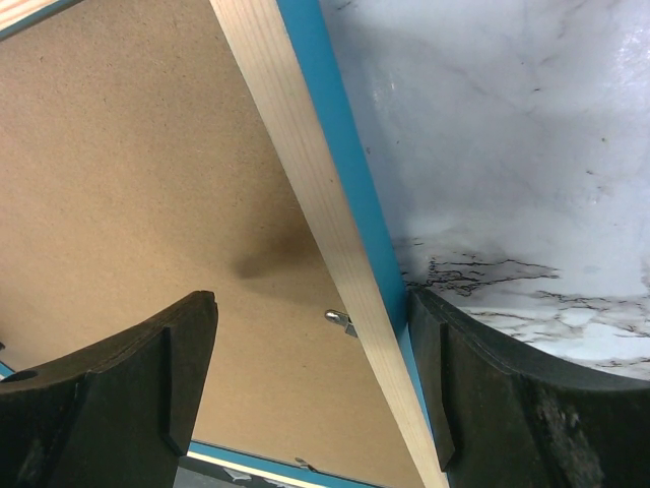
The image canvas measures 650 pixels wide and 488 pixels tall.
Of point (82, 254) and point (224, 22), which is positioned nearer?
point (224, 22)

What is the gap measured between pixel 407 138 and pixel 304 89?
3.2 cm

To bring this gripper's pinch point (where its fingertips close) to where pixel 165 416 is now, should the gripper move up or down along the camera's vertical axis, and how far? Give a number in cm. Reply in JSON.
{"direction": "down", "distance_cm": 2.4}

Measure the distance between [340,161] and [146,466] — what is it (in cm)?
8.8

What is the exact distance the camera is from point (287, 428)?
0.263 meters

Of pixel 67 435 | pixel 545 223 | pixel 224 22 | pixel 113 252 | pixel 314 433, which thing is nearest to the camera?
pixel 67 435

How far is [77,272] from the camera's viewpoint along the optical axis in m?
0.223

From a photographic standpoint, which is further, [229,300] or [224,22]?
[229,300]

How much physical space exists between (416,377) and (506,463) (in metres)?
0.086

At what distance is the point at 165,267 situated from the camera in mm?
189

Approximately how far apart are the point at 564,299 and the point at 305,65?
0.354ft

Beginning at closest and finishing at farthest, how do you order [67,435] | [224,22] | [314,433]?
1. [67,435]
2. [224,22]
3. [314,433]

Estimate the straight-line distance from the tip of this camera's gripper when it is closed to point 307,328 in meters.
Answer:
0.037

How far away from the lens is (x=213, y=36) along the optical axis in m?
0.108

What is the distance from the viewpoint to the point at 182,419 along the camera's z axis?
113 mm

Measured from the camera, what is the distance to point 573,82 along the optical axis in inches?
3.46

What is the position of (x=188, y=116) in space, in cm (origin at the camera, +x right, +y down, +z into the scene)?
(-4.5, -4.2, 12.8)

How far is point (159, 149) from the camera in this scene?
0.142 meters

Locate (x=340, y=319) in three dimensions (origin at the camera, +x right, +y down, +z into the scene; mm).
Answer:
(5, 31, 168)

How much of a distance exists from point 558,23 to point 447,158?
0.038m

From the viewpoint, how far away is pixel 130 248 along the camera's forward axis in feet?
0.620

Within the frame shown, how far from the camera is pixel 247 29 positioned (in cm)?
9.1

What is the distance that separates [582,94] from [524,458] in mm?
77

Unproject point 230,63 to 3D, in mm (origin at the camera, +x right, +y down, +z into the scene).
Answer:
(-27, -51, 111)

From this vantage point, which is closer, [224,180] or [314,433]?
[224,180]

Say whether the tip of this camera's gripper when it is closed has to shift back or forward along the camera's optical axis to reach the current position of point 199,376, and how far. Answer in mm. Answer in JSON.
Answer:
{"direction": "back", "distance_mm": 21}

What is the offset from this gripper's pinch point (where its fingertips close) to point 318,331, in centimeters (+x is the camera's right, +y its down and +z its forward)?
(0.2, 1.9, 3.1)
